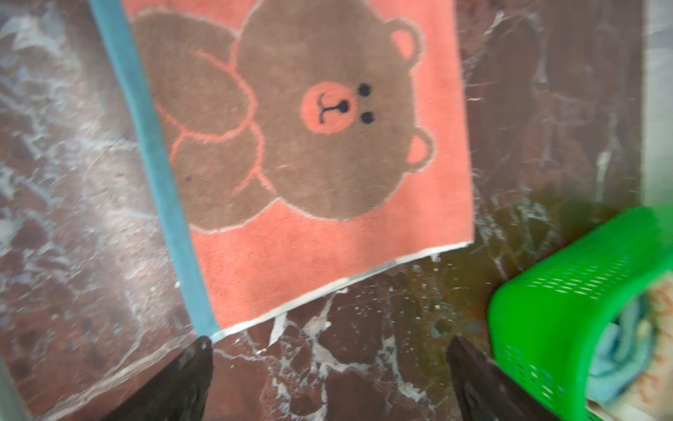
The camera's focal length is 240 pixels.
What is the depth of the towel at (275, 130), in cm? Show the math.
Real span ≈ 26.9 cm
Edge pixels: (147, 171), (460, 71)
Span in pixels = √((460 − 147)² + (171 − 71)²) = 329 px
Distance from the camera = focal length × real span ÷ span in pixels = 240 × 26.9 ÷ 329 = 19.6 cm
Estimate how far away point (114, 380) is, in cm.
15.5
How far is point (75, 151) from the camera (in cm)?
13.8
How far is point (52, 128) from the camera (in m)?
0.134
